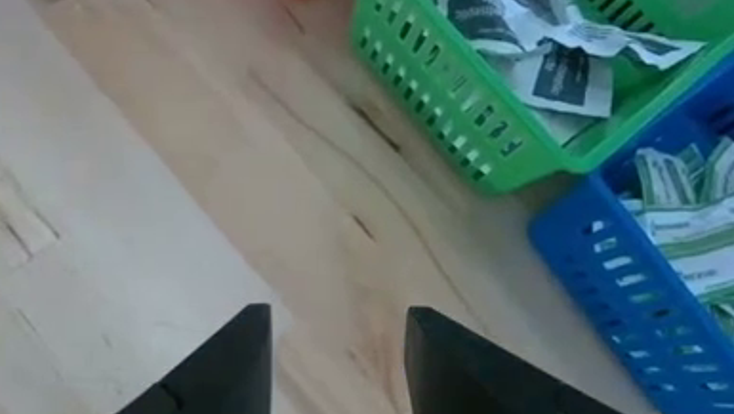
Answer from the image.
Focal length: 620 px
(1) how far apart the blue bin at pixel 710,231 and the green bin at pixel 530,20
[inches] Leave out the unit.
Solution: 4.4
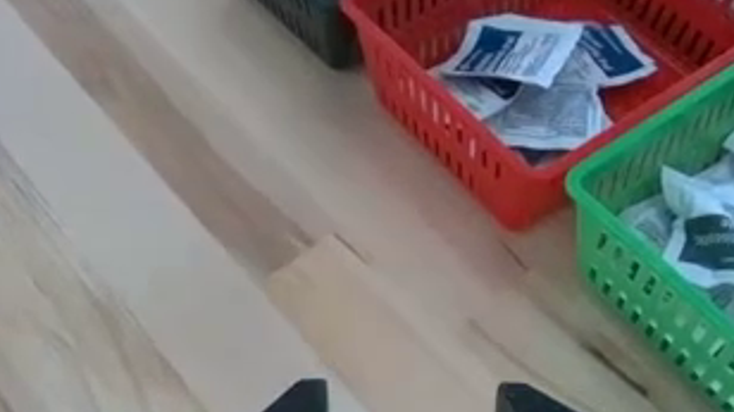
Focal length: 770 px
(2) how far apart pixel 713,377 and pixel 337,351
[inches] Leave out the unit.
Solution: 5.1
